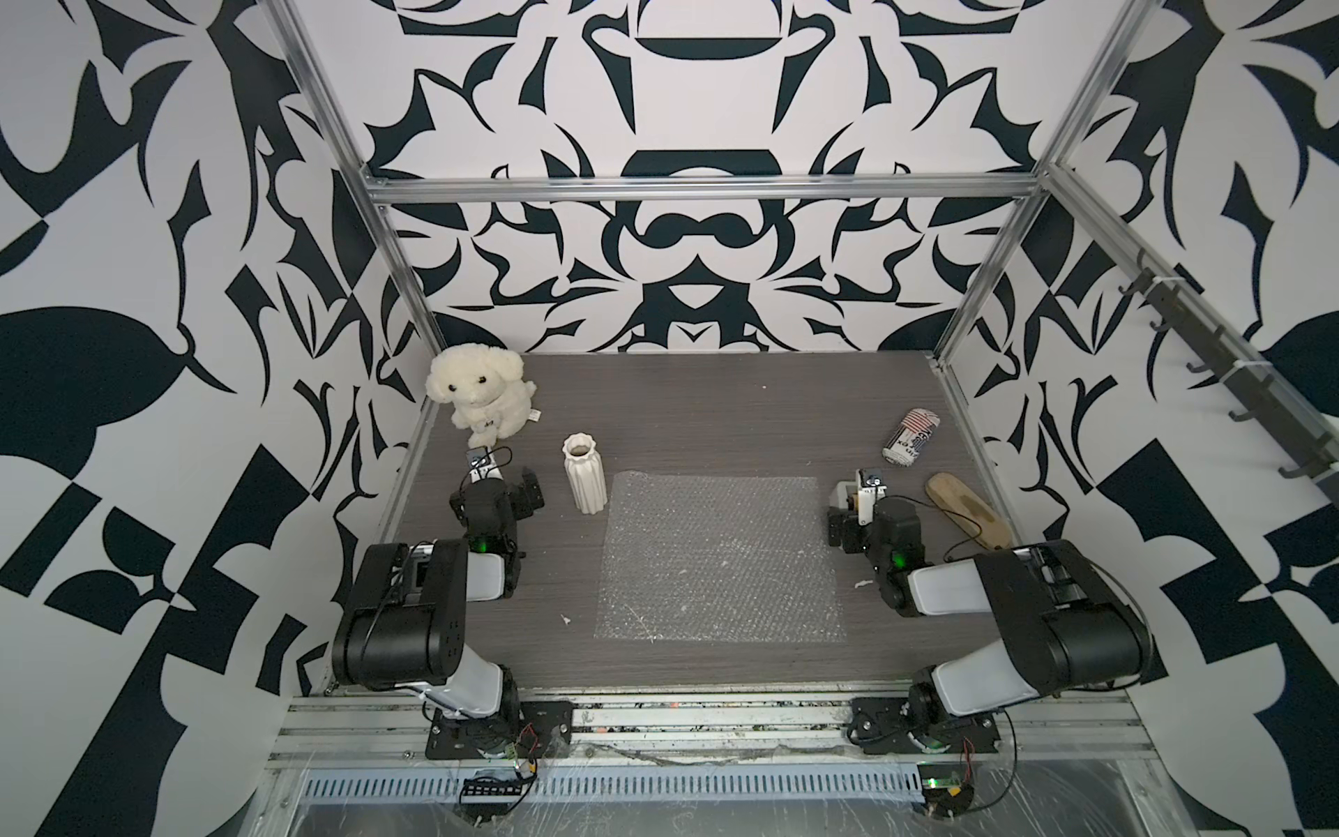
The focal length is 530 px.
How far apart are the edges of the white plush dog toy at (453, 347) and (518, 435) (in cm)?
22.7
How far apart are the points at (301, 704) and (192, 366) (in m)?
0.525
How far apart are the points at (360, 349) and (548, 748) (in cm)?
73.5
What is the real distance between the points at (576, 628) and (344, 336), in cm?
63.3
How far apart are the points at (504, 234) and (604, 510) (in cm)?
56.5
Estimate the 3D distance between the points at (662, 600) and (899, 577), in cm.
37.2
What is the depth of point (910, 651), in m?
0.821
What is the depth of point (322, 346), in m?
0.858
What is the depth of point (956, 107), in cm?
85.3
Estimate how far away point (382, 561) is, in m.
0.502
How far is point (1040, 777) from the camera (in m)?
0.720
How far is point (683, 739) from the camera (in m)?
0.751
